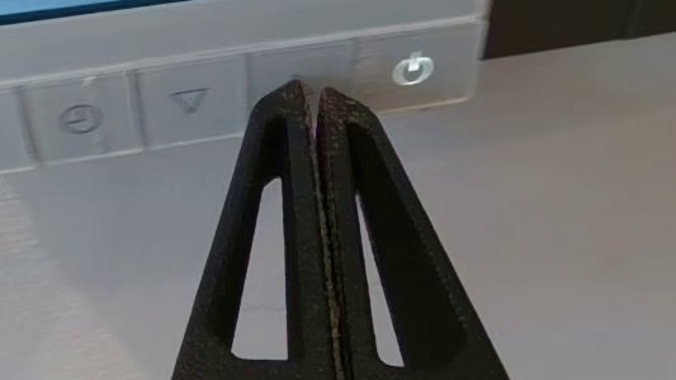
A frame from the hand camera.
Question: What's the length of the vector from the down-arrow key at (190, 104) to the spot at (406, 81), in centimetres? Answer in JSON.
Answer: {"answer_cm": 3.4}

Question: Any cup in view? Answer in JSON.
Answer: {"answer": false}

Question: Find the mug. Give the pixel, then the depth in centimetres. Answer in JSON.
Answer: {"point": null, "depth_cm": null}

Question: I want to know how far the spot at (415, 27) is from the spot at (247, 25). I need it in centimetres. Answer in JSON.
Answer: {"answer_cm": 2.6}

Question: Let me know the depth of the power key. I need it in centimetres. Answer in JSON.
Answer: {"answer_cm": 13.0}

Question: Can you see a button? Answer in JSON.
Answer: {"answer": true}

